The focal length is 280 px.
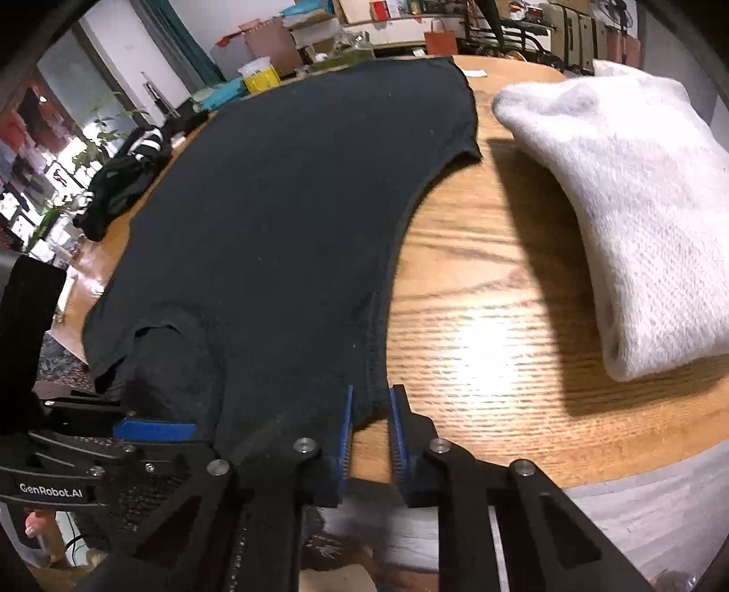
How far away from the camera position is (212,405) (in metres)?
0.138

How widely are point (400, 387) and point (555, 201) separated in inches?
6.48

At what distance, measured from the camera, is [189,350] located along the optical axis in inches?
6.24

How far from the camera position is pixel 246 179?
8.97 inches

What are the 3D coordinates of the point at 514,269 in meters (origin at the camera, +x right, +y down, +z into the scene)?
(0.082, -0.025, 0.138)

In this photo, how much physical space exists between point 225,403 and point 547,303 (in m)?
0.186

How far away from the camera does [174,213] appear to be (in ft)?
0.805

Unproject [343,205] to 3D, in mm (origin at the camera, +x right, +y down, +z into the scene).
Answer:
(-17, -76, 183)

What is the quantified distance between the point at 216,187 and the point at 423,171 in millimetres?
210

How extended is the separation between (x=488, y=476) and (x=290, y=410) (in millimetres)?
98

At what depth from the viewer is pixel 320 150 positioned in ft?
0.714

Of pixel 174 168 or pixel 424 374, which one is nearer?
pixel 424 374

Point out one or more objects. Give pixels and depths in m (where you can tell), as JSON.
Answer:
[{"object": "shirt", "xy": [274, 205], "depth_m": 0.198}, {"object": "folded white fleecy garment", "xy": [637, 219]}, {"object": "table", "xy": [478, 296], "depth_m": 0.137}]

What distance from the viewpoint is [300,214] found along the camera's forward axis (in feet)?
0.616

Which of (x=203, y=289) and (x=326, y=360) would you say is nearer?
(x=326, y=360)

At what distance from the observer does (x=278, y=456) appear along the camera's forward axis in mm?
70

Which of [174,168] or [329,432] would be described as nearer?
[329,432]

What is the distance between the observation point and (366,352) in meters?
0.134
